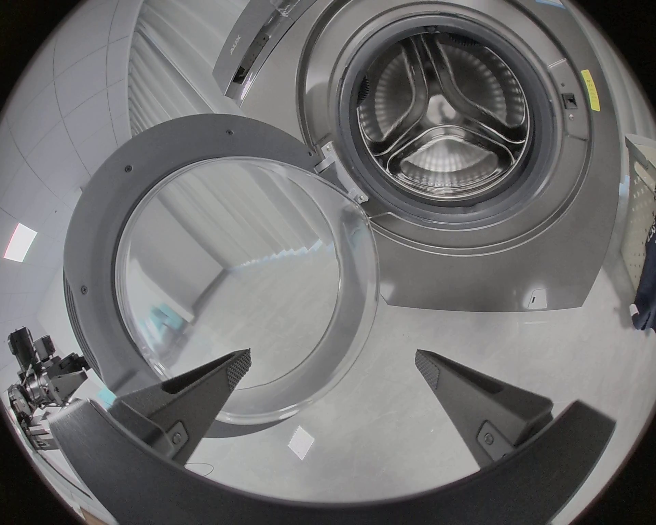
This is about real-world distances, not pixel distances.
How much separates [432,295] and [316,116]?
0.489 meters

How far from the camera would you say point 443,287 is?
394 millimetres

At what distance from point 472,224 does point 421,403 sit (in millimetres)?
419

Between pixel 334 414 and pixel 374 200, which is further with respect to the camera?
pixel 334 414

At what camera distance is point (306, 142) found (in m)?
0.295

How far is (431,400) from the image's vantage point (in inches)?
12.79

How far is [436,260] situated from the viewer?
0.347 metres

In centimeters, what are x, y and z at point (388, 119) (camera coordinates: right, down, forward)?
(17.7, -41.9, 41.8)

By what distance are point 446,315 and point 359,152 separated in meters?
0.493

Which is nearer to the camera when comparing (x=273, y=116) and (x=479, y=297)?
(x=273, y=116)

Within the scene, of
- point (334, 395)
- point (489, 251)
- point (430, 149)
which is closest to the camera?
point (489, 251)

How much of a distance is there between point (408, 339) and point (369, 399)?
0.210 m

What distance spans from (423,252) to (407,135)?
1.179ft

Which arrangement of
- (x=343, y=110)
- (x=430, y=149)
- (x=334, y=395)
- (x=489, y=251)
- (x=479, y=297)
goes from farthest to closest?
(x=334, y=395) → (x=430, y=149) → (x=479, y=297) → (x=489, y=251) → (x=343, y=110)

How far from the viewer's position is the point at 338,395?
47.7 cm

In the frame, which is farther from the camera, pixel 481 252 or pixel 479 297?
pixel 479 297

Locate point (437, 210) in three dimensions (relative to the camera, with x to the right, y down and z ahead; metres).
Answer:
(0.204, -0.098, 0.295)

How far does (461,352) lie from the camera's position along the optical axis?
0.361 metres

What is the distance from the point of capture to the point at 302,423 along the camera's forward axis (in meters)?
0.456

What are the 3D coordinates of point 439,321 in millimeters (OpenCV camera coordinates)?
(329, 174, 462)

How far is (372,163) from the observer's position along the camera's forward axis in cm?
32.2

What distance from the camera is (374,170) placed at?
31.6 centimetres

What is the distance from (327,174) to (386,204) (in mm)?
125
